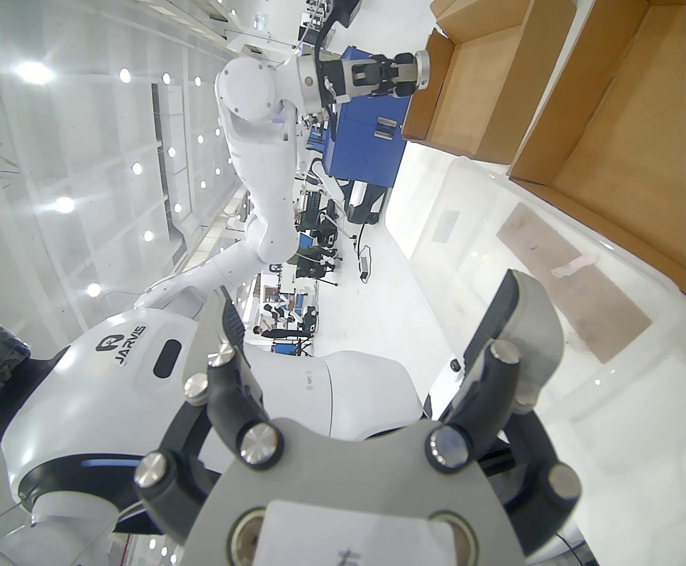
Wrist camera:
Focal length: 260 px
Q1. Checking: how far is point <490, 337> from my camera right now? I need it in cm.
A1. 8.7cm

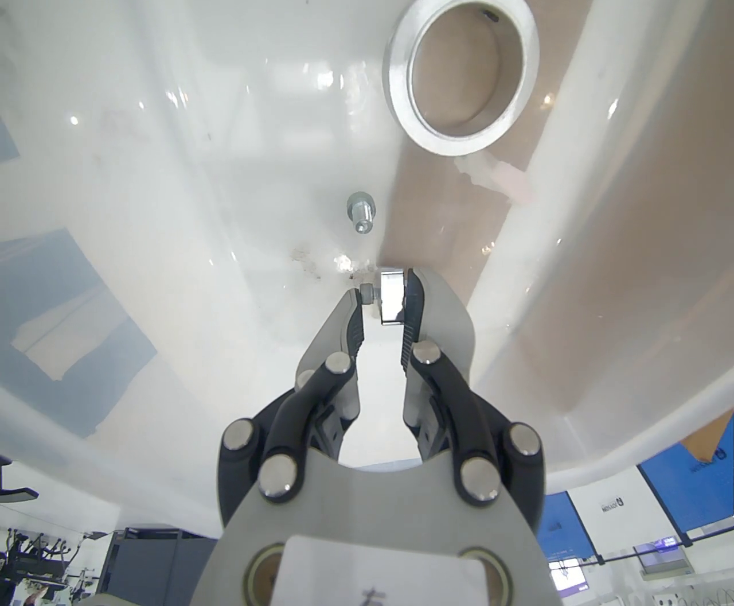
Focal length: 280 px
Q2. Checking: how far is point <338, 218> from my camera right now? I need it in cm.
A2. 12.9cm

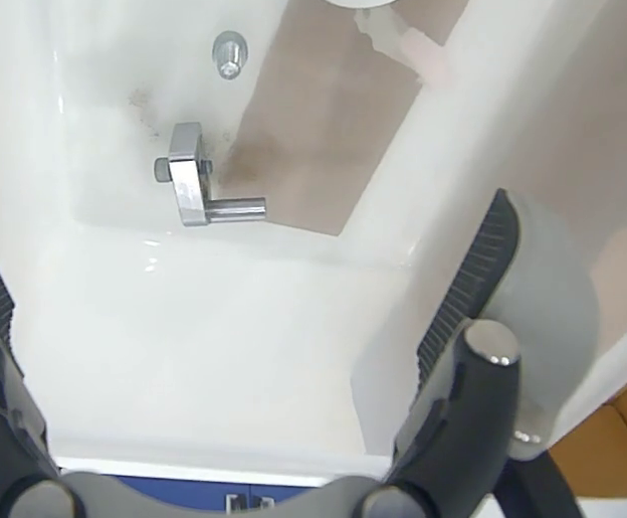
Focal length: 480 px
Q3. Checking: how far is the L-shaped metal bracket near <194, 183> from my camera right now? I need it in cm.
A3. 17.5cm

